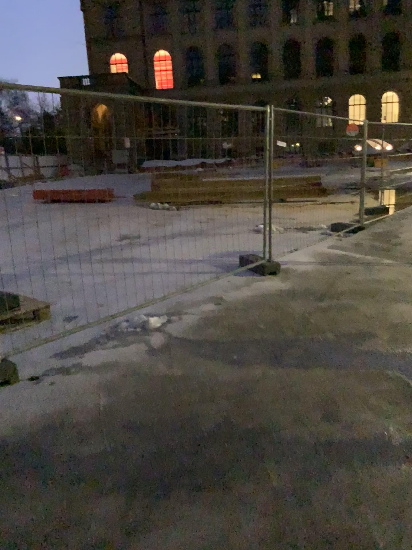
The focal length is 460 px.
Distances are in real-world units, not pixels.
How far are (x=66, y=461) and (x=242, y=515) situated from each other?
3.05ft

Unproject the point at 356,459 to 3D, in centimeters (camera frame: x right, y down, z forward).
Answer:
(74, 94, 224)

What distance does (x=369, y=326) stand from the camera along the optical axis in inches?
153

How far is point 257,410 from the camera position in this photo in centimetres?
269

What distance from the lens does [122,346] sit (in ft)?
11.9

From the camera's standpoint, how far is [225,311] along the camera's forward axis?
4.29 meters

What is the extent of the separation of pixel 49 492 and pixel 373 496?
145 cm

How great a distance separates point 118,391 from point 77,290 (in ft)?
3.39

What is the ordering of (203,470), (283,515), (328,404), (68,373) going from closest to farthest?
(283,515) → (203,470) → (328,404) → (68,373)

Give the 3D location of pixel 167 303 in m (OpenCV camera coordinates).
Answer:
(-0.37, 0.33, 4.49)

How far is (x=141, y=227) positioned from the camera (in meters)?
4.03

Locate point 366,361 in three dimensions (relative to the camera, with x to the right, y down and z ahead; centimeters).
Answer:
(116, 66, 327)

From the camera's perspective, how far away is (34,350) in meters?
3.47

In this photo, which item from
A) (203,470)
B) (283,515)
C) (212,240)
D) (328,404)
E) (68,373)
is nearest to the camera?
(283,515)

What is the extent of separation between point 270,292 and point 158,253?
128cm

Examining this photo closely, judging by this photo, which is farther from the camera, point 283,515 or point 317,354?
point 317,354

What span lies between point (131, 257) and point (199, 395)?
1563mm

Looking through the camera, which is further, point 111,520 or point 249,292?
point 249,292

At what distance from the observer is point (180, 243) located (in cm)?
441

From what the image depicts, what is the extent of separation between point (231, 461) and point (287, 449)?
0.30 metres

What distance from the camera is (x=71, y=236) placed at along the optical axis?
3535 millimetres

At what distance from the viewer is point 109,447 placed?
7.84 ft

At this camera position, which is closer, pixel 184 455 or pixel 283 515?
pixel 283 515
